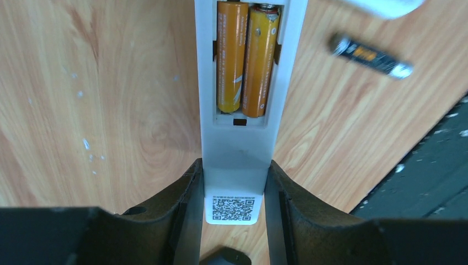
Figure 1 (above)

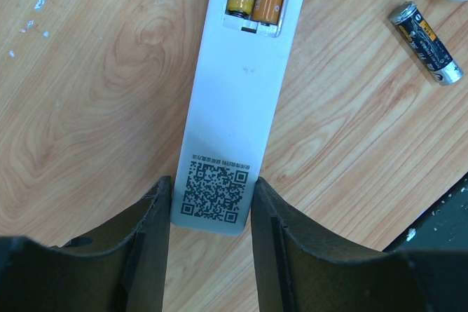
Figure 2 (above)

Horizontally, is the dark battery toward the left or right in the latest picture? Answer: right
